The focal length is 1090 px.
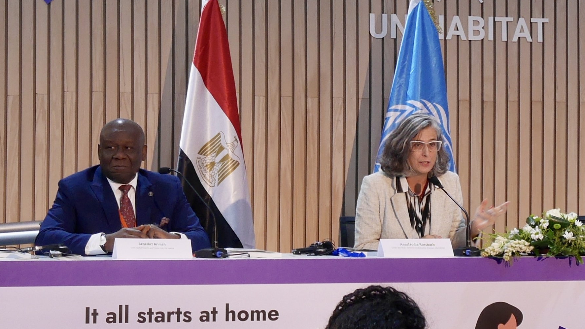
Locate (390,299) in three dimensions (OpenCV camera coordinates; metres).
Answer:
(0.21, 0.29, 2.33)

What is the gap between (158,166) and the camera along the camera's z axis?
19.7ft

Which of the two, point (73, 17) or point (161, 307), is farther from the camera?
point (73, 17)

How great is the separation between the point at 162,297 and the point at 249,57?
2.81 m

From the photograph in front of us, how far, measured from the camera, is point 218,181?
18.9 ft

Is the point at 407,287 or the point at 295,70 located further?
the point at 295,70

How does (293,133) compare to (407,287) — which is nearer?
(407,287)

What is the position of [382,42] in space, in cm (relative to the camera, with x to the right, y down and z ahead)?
(52, -70, 629)

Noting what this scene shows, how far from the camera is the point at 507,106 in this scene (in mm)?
6429

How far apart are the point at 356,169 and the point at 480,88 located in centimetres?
89

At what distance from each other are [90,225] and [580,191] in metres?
3.29

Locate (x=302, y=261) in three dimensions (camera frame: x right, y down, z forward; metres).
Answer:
(0.03, 0.33, 3.64)

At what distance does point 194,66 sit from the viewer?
5.77m

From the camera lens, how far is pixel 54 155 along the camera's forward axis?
5.86m

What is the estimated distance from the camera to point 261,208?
6.16m

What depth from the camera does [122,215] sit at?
14.6 ft

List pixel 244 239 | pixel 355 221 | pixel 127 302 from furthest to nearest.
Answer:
pixel 244 239, pixel 355 221, pixel 127 302

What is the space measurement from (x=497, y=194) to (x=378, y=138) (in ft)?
2.59

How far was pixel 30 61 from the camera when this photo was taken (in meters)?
5.85

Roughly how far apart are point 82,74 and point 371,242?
2.37 metres

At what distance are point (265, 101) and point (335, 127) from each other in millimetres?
423

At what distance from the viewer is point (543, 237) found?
378 centimetres

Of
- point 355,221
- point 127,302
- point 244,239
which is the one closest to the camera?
point 127,302
